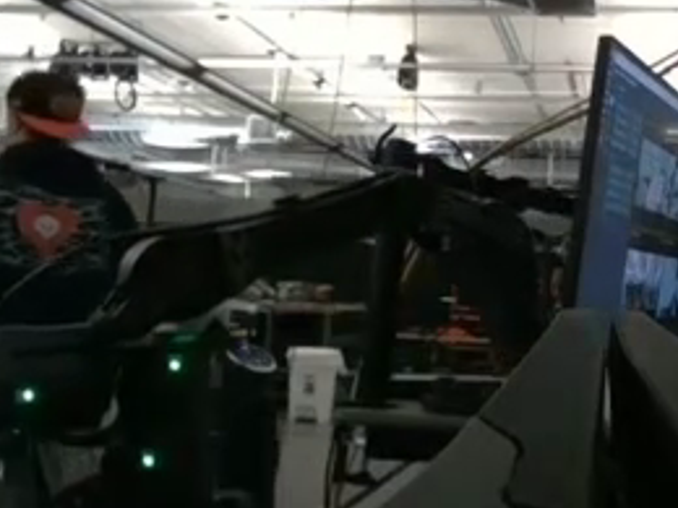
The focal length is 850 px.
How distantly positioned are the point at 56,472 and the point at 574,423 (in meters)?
0.55

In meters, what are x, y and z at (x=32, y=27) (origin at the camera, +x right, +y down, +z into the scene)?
(-1.816, -1.398, 5.590)

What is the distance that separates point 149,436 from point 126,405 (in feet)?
0.09

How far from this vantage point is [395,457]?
122.1 cm

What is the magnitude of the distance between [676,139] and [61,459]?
1.02 metres

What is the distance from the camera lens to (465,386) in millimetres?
1303

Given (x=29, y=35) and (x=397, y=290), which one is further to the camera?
(x=29, y=35)

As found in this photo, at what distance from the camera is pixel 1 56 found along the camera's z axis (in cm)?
575.4

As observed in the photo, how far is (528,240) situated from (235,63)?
4979 millimetres

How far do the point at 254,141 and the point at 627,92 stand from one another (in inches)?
182.22

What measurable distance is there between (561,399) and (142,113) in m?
5.79

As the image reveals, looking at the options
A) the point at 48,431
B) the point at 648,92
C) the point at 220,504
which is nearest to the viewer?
the point at 48,431

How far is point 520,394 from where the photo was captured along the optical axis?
0.258 ft

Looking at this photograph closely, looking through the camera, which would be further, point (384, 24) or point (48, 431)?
point (384, 24)

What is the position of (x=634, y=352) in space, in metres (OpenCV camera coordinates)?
(0.031, 0.011, 0.086)

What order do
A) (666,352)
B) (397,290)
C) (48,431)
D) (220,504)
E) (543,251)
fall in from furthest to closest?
(397,290), (543,251), (220,504), (48,431), (666,352)

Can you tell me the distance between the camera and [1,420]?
1.841 ft

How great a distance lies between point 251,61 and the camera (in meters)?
5.43

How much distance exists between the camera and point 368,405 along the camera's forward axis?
1268 millimetres

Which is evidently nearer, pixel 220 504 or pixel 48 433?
pixel 48 433

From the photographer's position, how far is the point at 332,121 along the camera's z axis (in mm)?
5472

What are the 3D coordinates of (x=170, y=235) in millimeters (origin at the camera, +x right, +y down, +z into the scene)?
(-104, -13, 585)

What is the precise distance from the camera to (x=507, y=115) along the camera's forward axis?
17.071 ft
